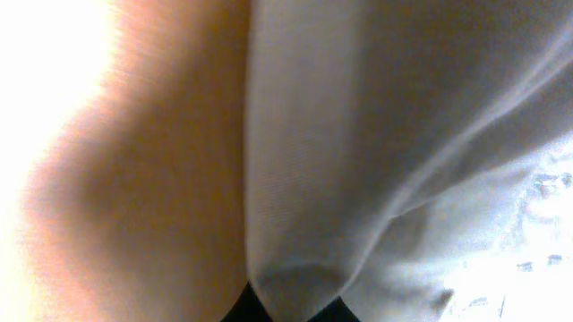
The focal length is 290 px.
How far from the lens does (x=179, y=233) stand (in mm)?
84

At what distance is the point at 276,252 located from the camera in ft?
0.30
